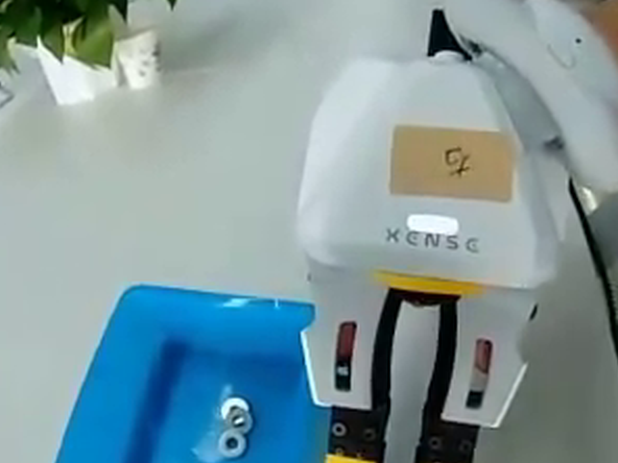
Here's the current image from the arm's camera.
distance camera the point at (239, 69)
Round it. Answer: 0.57 m.
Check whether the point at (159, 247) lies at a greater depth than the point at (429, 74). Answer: Yep.
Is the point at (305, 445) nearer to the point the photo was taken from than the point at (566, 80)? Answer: Nope.
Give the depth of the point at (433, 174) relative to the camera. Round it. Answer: 0.09 m.
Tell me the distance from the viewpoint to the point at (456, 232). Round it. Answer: 0.08 m.
